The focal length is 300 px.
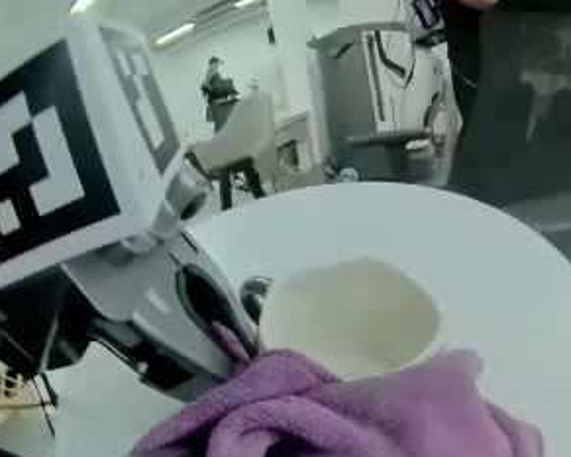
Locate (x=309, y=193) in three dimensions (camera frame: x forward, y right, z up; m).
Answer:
(0.471, 0.036, 0.055)

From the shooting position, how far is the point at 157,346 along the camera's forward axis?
106mm

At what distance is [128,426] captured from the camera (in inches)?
7.60

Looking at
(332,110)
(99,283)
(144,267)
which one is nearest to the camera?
(99,283)

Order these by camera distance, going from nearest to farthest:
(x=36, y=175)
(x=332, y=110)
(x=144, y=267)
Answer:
1. (x=36, y=175)
2. (x=144, y=267)
3. (x=332, y=110)

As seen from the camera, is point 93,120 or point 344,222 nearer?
point 93,120

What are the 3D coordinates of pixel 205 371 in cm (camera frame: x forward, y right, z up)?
(12.4, -3.7, -6.6)

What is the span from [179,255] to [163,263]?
0.69 inches

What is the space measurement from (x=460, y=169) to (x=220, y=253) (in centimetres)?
92.8

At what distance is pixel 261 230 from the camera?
0.414 m

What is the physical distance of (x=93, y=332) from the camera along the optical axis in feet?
0.330

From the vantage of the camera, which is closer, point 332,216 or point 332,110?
point 332,216

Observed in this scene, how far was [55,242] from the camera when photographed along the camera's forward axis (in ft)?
0.241

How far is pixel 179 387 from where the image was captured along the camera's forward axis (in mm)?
122

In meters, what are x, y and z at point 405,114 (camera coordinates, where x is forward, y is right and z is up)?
(2.122, 0.857, 0.833)

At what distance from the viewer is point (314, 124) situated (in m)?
2.835

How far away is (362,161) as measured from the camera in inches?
91.26

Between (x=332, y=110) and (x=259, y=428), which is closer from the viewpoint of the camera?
(x=259, y=428)

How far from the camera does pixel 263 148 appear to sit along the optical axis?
3.385 ft

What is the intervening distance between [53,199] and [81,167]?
1.3 cm

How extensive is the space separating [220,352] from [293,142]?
2.981 meters

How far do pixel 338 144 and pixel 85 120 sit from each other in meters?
2.412

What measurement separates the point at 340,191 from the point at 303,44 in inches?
102.87
